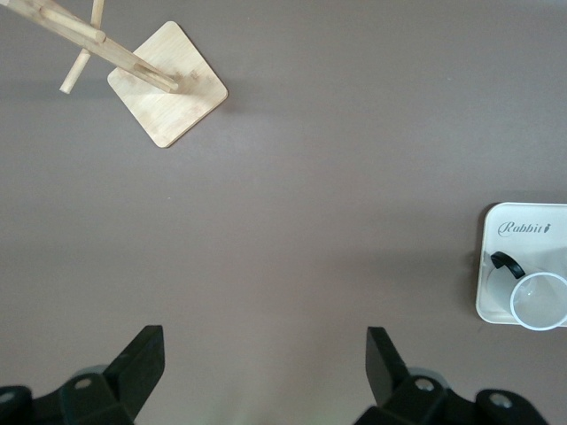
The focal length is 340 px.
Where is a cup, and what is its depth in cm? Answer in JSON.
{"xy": [539, 303], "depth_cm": 59.4}
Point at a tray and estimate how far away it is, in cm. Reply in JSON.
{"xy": [523, 232], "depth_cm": 60.0}
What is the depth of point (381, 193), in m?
0.61
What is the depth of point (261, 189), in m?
0.62
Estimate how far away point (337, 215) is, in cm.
62.0
